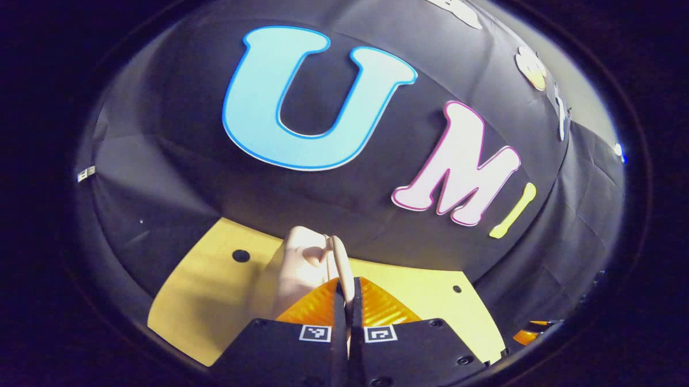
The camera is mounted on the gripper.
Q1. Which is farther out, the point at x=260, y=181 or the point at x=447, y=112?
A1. The point at x=260, y=181.

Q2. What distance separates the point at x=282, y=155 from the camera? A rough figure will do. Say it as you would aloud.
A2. Three hundred seventy-two millimetres.

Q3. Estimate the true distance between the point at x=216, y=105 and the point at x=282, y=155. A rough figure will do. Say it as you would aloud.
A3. Two hundred seventeen millimetres.

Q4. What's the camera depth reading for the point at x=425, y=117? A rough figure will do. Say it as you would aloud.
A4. Three hundred fifty-one millimetres.

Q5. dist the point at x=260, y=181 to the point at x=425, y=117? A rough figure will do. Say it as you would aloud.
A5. Four hundred thirty-one millimetres.

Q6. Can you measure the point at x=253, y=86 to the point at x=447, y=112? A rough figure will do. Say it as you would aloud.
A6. Four hundred twenty-six millimetres.

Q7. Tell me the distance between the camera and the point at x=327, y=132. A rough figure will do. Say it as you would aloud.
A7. Three hundred fifty-three millimetres.

